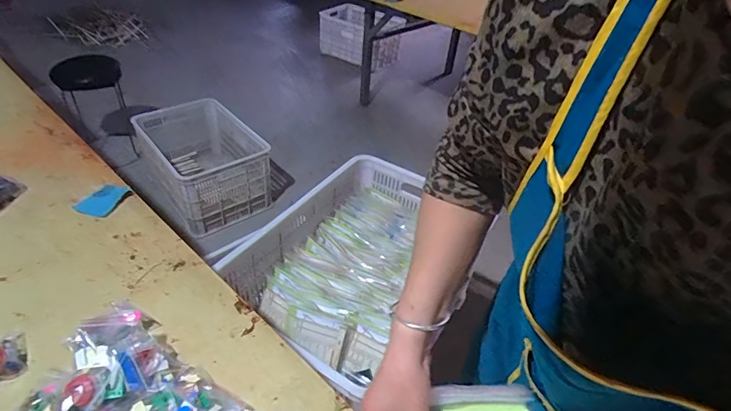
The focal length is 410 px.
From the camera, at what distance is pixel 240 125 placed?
2.117 metres

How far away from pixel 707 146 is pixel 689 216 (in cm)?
3.0

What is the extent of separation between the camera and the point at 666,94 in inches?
7.24

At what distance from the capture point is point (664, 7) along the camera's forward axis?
18.5 centimetres

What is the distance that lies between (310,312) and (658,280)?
0.785 metres

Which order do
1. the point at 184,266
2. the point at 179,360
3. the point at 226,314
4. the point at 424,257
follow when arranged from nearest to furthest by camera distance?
the point at 424,257 < the point at 179,360 < the point at 226,314 < the point at 184,266

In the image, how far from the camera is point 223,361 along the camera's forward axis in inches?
22.10

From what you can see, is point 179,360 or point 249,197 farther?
point 249,197

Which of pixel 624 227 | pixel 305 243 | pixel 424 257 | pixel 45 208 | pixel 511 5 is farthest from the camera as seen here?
pixel 305 243

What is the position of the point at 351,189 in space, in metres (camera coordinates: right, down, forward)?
(-0.043, -0.047, 1.183)

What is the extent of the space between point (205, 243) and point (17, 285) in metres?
1.188

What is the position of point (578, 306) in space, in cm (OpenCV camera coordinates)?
(13.5, 6.4, 27.1)

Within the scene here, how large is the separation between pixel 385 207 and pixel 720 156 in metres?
1.028

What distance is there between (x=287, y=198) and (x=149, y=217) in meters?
1.309

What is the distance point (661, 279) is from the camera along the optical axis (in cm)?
20.4

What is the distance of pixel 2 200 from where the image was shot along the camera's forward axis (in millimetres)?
743

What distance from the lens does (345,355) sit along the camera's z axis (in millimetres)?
914

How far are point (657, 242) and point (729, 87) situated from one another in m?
0.072

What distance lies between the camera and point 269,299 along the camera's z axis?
3.236 ft

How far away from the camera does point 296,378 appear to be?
56.1cm

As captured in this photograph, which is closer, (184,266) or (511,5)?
(511,5)

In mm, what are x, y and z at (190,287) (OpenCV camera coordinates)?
(-285, 134, 654)

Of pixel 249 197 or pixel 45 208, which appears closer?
pixel 45 208
